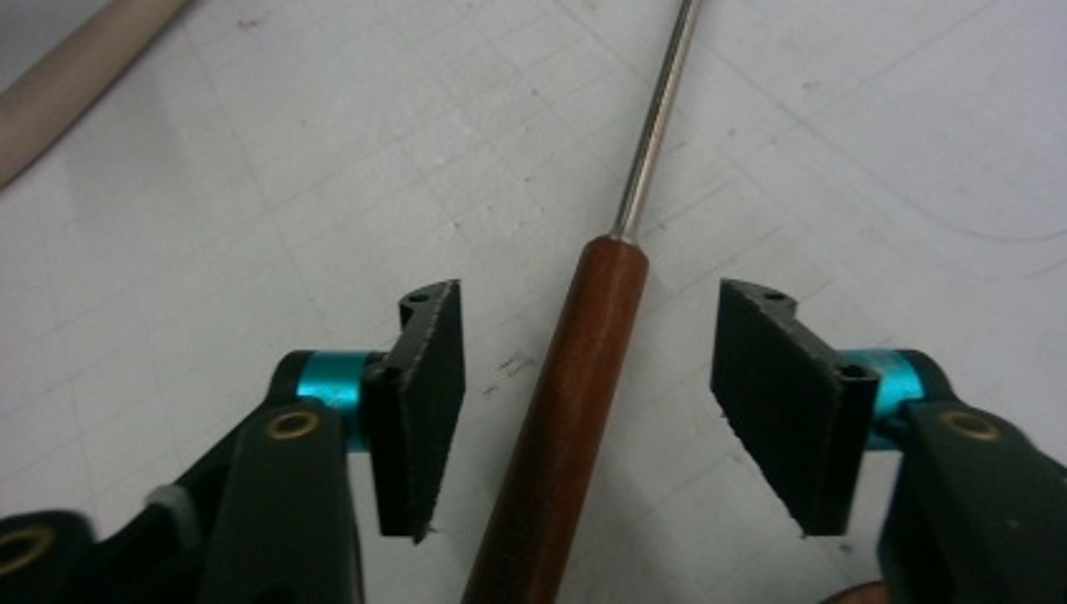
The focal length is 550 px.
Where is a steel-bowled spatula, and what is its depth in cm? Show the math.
Location: (572, 416)
Opposite edges: (566, 297), (633, 319)
Span in pixels = √((633 - 566)² + (319 - 297)²) = 71 px
True span ≈ 1.6 cm
Depth = focal length × true span / span in pixels = 550 × 1.6 / 71 = 12.4 cm
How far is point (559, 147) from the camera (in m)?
0.17
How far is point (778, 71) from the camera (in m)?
0.17
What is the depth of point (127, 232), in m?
0.18
